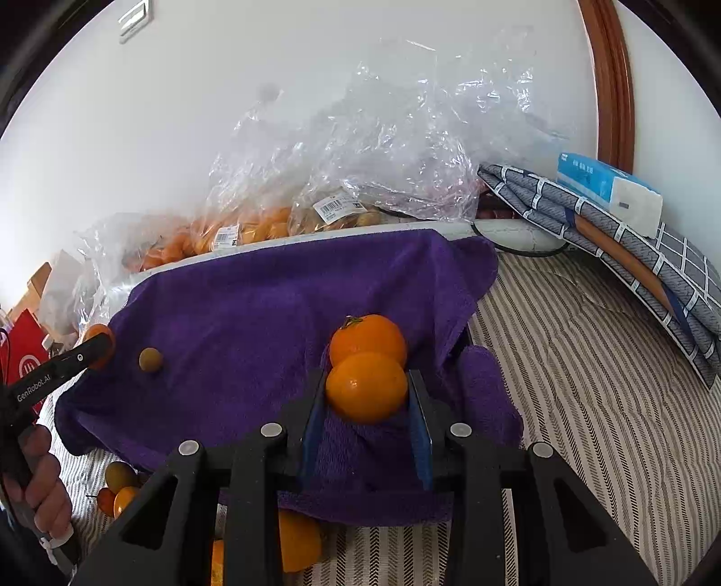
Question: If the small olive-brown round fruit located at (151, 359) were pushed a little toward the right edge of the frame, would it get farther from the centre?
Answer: No

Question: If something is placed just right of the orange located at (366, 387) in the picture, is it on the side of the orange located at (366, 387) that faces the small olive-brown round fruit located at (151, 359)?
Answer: No

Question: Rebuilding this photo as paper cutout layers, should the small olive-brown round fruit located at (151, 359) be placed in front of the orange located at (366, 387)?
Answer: No

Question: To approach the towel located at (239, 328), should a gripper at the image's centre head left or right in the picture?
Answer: Left

